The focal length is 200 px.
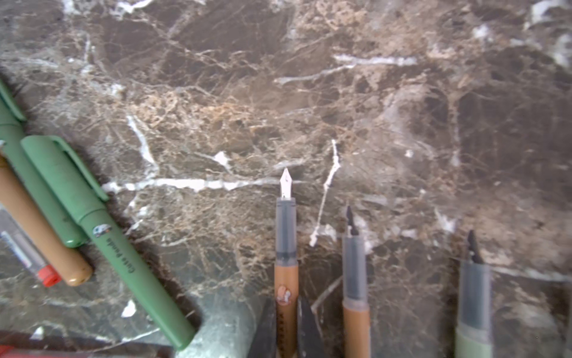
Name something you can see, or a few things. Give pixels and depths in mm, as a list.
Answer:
- uncapped tan pen (286,247): 93 mm

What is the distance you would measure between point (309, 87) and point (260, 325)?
4.44 inches

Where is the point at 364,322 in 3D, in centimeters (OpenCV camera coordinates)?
(3.7, 6.0, 9.1)

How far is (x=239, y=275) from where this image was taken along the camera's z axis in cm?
10.7

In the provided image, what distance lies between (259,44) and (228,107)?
42 mm

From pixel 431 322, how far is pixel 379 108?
0.348ft

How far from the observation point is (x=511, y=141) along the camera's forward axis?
108mm

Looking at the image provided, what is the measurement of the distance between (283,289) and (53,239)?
4.96 inches

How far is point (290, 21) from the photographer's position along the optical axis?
12.5 cm

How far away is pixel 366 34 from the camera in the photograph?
12.1cm

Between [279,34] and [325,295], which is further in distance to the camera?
[279,34]

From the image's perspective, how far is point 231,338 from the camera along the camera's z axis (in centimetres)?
10.3

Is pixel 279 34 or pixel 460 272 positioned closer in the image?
pixel 460 272

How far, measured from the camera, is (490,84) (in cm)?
11.3

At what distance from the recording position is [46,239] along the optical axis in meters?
0.106

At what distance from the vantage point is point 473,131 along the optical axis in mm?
110

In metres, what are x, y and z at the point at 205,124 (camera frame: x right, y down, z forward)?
(-0.046, -0.030, 0.119)
